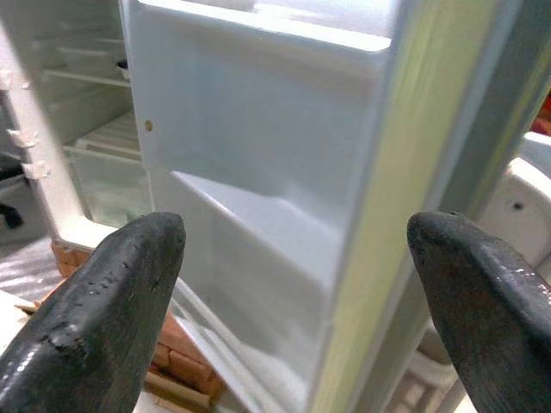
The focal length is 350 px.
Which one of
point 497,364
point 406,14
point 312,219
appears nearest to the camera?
point 497,364

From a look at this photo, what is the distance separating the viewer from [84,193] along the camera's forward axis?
2.958 ft

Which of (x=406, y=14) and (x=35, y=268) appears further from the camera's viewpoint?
(x=35, y=268)

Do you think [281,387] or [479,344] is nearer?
[479,344]

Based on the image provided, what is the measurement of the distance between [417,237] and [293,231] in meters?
0.286

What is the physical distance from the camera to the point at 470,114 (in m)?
0.214

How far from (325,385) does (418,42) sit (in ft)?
1.105

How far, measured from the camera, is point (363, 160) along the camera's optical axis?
0.228 meters

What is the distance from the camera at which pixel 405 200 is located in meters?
0.243

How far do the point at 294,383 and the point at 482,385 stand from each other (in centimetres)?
49.0

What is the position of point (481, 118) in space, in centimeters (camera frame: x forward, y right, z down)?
(21.3, 12.8, -5.3)

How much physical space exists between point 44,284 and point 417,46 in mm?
1262

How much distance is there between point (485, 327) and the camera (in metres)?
0.067

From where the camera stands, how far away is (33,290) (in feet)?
3.514

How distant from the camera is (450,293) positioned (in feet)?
0.261

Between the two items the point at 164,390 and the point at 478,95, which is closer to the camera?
the point at 478,95

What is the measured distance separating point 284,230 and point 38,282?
1070mm

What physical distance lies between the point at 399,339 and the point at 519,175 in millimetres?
189

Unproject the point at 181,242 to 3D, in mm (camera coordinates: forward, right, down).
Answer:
(98, -27, 11)

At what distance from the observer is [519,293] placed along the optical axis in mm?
60

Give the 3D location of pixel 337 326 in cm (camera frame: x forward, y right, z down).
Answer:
(31.4, 5.6, 11.2)

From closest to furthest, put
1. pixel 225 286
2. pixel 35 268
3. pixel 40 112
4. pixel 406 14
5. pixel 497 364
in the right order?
pixel 497 364 < pixel 406 14 < pixel 225 286 < pixel 40 112 < pixel 35 268

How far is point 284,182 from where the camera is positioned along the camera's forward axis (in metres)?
0.387
